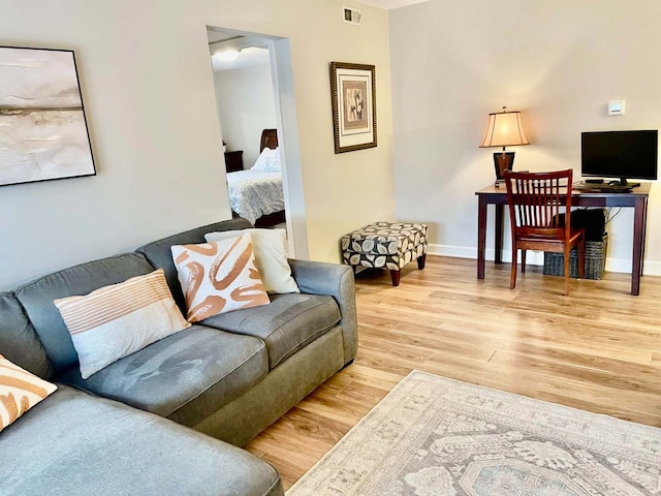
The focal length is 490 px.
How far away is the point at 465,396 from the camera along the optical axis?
7.90 ft

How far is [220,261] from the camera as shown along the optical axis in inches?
99.3

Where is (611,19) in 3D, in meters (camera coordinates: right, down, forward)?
(2.12, -1.73, 3.72)

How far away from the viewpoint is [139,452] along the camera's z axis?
1.42 metres

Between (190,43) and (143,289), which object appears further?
(190,43)

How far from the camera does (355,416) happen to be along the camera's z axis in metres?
2.32

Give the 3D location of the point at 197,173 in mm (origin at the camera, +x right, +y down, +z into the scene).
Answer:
(-806, -455, 2994)

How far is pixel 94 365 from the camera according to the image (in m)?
1.97

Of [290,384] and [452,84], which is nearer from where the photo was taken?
[290,384]

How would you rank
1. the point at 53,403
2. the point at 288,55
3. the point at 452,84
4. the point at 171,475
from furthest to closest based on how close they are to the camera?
1. the point at 452,84
2. the point at 288,55
3. the point at 53,403
4. the point at 171,475

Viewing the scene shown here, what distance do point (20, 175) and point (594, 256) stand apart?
384 cm

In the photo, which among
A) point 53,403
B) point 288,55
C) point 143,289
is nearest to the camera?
point 53,403

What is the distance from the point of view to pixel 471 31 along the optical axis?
4.29 metres

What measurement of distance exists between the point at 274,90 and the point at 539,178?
2.00 m

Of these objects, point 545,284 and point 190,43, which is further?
point 545,284

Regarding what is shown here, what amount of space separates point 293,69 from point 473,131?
1.82m

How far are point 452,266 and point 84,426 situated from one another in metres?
3.60

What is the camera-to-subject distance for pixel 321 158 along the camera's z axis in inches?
155

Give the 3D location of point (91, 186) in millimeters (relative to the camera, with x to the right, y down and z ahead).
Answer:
(-1193, -307, 2459)

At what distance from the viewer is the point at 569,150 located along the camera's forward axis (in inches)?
161

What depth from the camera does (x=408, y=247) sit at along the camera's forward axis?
13.6ft

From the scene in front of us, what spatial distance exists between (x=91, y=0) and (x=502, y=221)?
359 centimetres

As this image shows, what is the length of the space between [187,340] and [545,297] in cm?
267
